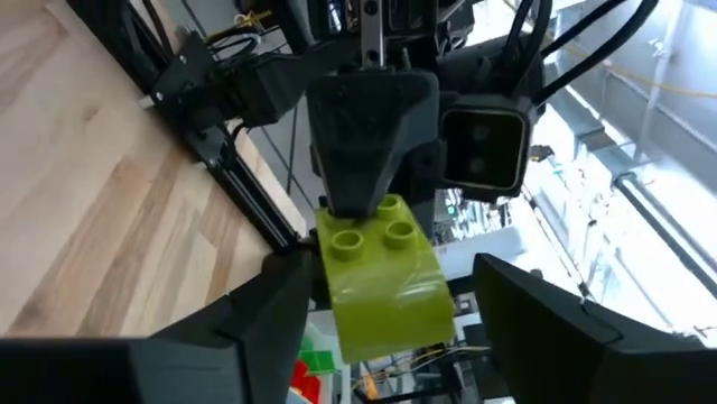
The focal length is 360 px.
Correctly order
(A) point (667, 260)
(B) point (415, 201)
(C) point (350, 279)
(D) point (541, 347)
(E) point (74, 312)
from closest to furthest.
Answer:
(D) point (541, 347)
(C) point (350, 279)
(B) point (415, 201)
(E) point (74, 312)
(A) point (667, 260)

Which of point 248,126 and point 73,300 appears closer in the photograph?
point 73,300

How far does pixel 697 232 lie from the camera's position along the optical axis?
328.8cm

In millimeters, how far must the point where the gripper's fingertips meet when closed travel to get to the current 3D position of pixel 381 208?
21

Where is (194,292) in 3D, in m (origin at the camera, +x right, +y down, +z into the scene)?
(-0.197, 0.106, 0.434)

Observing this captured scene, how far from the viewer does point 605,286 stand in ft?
14.11

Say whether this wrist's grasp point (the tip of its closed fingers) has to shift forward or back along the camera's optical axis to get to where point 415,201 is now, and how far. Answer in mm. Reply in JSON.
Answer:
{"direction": "forward", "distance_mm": 78}

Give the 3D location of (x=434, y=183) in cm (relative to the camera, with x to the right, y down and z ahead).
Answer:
(4.3, -1.1, 20.8)

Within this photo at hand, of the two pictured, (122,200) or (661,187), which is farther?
(661,187)

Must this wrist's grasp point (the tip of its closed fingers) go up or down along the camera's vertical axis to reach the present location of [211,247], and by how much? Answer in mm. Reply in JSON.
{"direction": "down", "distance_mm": 41}

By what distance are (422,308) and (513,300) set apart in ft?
0.07

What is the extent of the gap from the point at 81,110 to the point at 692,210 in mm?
4426

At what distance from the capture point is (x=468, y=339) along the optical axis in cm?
325.2

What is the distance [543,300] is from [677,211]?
4.52m

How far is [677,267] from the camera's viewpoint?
3459 mm

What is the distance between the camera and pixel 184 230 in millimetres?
448

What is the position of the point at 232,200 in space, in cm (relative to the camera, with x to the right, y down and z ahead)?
(-20.3, -0.5, 58.4)

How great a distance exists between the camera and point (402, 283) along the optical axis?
9.7cm

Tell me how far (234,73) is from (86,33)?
0.15 m

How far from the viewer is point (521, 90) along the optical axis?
0.771 feet

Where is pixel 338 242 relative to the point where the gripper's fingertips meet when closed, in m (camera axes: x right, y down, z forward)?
(-0.017, -0.006, 0.003)

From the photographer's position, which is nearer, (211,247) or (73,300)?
(73,300)

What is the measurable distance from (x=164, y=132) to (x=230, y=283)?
21.9 cm

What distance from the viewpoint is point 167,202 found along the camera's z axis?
1.422 feet

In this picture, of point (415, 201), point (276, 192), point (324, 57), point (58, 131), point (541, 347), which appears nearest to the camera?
point (541, 347)

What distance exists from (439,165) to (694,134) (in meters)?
4.09

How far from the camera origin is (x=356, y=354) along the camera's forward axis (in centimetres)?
9.6
